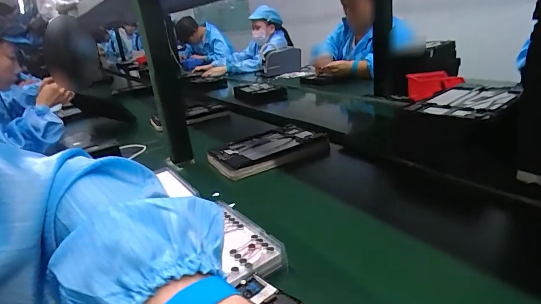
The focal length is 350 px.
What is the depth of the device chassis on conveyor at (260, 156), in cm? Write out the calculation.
Opposite edges: (212, 166), (327, 134)
Physical size: about 28.3 cm
Apparent size = sqrt((327 - 212)^2 + (166 - 134)^2) = 119 px
Depth = focal length * physical size / apparent size = 350 * 28.3 / 119 = 83.2 cm
